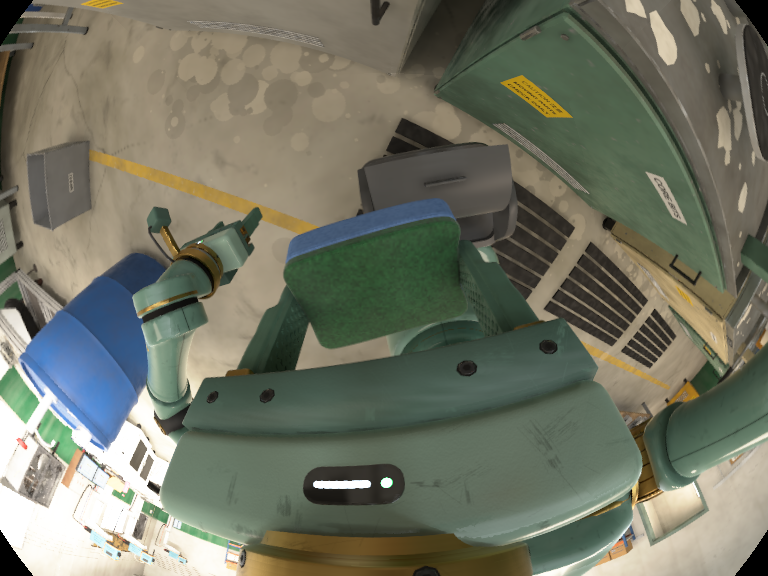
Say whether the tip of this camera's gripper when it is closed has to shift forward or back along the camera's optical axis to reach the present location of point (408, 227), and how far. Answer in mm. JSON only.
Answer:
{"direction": "back", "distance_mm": 32}

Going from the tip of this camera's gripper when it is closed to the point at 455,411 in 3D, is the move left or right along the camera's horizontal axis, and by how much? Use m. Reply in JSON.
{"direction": "right", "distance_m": 0.016}

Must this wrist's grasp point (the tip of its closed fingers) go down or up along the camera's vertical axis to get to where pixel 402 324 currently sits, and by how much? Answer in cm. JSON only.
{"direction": "down", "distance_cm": 2.9}

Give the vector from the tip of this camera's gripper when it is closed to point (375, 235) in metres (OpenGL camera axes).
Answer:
(-0.002, 0.015, 0.031)

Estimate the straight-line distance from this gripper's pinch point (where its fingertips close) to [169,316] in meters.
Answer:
0.208

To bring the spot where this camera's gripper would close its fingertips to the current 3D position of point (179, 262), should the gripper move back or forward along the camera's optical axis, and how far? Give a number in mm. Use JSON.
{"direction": "forward", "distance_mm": 93}

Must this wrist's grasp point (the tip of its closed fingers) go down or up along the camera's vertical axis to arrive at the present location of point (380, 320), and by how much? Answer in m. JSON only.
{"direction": "down", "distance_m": 0.026}

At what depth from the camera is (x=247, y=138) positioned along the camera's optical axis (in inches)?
32.78

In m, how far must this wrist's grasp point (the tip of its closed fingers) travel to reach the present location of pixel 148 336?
0.239

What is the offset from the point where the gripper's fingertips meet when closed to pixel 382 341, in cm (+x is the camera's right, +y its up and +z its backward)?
(-0.5, -27.5, -119.5)

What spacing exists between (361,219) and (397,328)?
0.215ft

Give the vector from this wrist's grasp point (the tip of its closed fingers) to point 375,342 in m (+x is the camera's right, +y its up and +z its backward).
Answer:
(-0.040, -0.281, -1.198)

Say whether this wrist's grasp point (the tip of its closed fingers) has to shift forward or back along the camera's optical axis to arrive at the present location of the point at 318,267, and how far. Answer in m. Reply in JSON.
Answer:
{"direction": "back", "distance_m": 0.030}

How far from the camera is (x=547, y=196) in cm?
96.6

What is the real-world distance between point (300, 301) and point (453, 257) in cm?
7.9

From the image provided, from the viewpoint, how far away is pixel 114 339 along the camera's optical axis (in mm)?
680

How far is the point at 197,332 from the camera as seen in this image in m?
1.319

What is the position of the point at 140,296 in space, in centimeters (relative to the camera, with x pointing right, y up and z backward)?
(-23.3, -0.8, -18.9)

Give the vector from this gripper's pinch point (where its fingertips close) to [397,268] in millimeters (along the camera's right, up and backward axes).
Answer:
(9, 1, 21)

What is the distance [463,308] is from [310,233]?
9.5cm
